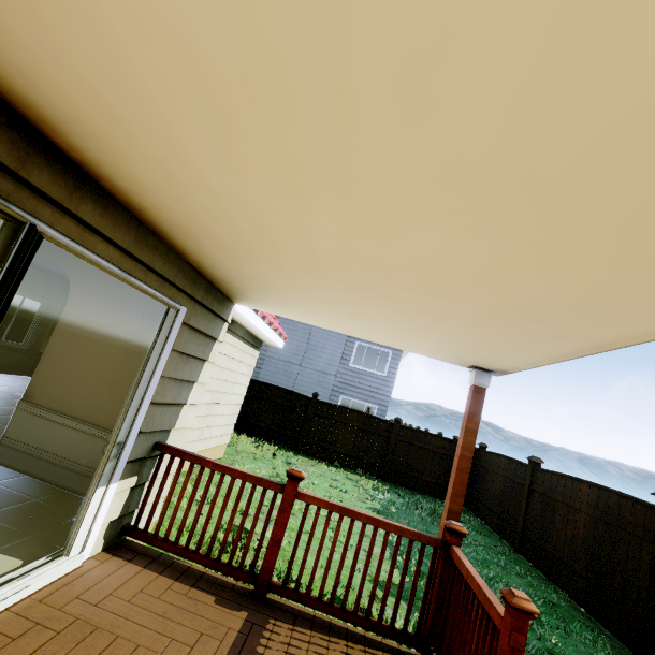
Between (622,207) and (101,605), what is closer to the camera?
(622,207)

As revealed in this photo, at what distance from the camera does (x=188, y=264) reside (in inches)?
118

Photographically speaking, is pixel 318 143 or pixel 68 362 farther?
pixel 68 362

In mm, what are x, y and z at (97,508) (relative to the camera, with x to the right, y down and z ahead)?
(-1796, 1410, 2677)

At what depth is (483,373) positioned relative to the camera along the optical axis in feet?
11.6

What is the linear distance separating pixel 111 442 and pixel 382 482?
414 inches

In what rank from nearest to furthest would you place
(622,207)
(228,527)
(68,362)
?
(622,207) → (228,527) → (68,362)

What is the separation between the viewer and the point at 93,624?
212 centimetres

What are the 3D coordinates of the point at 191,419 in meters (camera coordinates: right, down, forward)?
(-1.52, 1.02, 3.83)

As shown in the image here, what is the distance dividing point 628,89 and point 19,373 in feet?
40.3

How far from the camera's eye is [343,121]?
1008 mm

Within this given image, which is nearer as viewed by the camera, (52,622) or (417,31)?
(417,31)

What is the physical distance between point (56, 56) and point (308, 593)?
3626 millimetres

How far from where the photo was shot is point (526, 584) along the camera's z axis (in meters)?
6.14

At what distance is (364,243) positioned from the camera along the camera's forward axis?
169 centimetres

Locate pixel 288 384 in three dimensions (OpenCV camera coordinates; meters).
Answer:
(-2.09, 3.06, 18.33)

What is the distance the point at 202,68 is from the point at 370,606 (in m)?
3.61

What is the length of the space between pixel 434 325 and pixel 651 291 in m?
1.37

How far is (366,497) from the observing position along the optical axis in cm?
893

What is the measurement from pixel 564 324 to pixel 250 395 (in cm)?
1223

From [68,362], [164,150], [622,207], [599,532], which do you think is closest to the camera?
[622,207]

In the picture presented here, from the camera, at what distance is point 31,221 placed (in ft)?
5.37

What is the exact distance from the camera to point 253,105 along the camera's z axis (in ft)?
3.45
